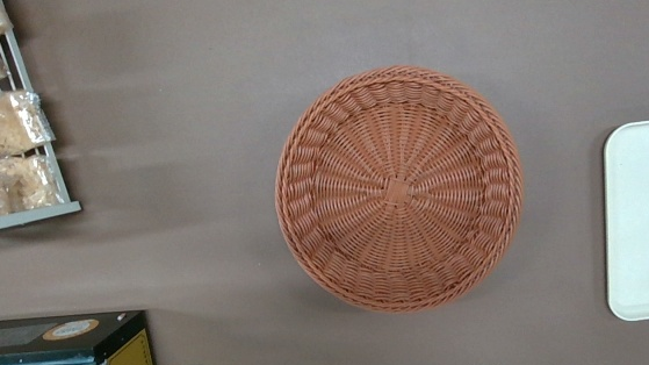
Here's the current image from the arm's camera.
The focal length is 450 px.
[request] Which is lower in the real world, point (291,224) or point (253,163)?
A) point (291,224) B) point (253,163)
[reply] B
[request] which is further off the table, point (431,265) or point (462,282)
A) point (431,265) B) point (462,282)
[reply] B
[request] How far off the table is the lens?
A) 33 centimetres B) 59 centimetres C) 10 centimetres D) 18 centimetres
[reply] B
